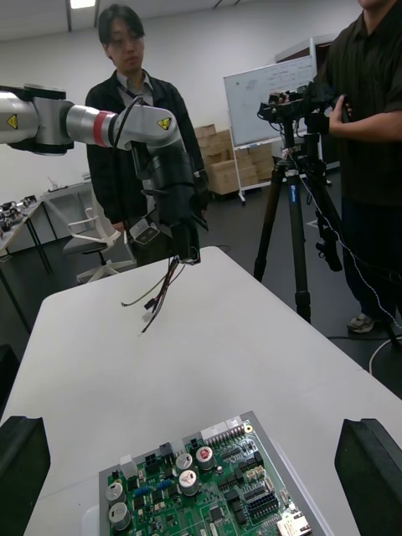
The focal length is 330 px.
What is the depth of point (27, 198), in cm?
453.3
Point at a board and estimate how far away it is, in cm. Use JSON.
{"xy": [242, 488], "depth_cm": 32.4}
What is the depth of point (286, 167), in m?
1.157
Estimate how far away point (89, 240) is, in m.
2.851
